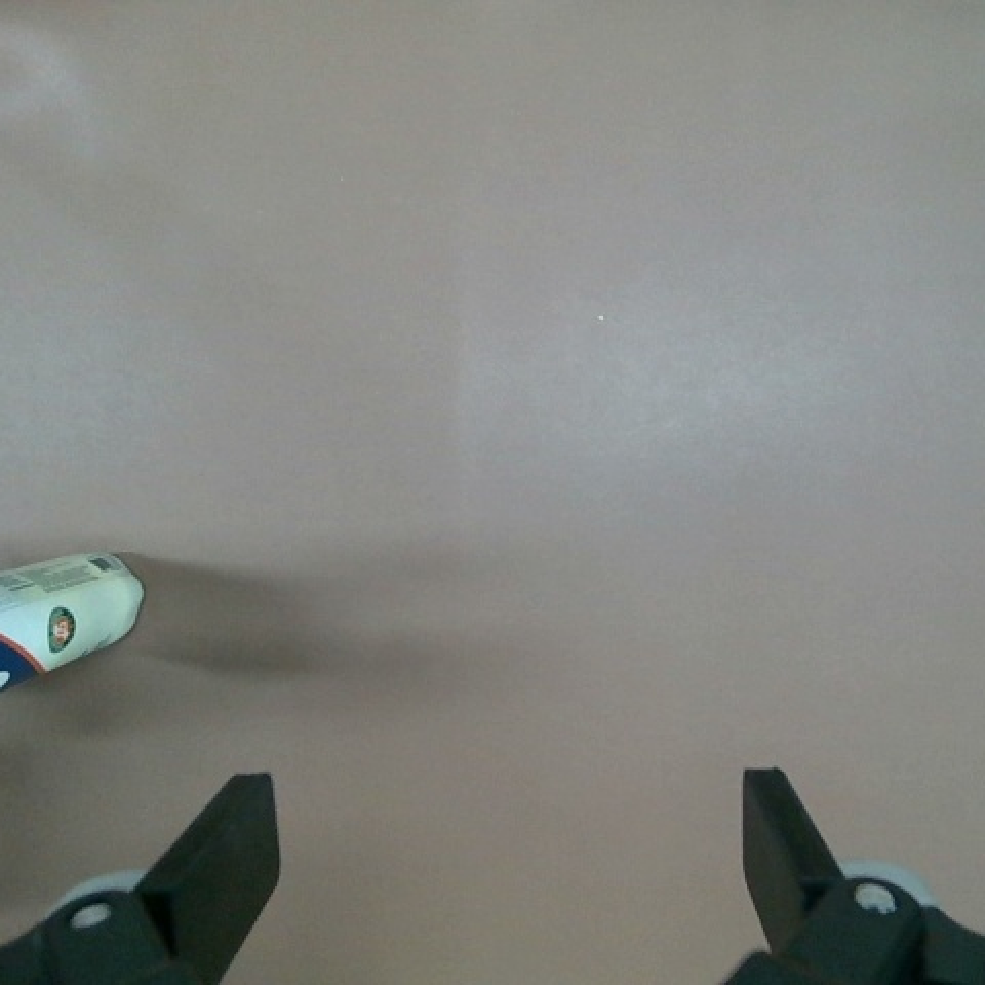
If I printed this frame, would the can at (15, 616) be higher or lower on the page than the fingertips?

The can at (15, 616) is higher in the frame.

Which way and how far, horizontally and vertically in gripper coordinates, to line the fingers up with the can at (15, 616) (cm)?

Move 31.1 cm left and 4.7 cm down.

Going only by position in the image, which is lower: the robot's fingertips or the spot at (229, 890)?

The spot at (229, 890) is lower in the image.

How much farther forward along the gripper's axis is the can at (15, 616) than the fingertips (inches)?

Roughly 11.9 in.

